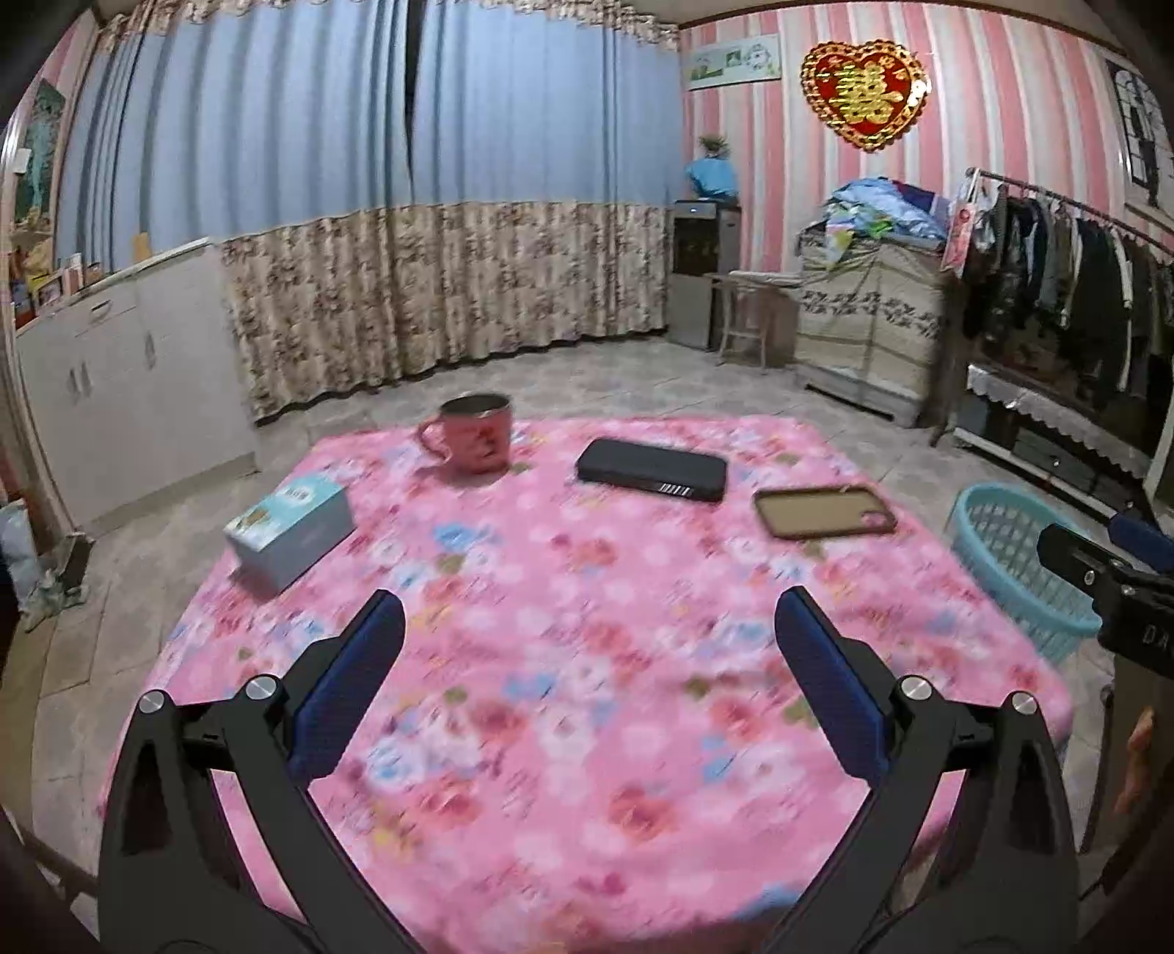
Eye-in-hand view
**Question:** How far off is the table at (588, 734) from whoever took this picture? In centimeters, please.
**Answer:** 21.9 cm from the camera.

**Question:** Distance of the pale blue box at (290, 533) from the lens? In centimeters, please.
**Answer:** It's about 31.1 cm away.

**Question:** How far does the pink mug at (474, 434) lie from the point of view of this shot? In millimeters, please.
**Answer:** It's roughly 451 mm from the lens.

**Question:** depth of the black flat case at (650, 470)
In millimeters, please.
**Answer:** Approximately 459 mm.

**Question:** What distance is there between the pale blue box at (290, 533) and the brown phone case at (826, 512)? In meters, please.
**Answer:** approx 0.488 m

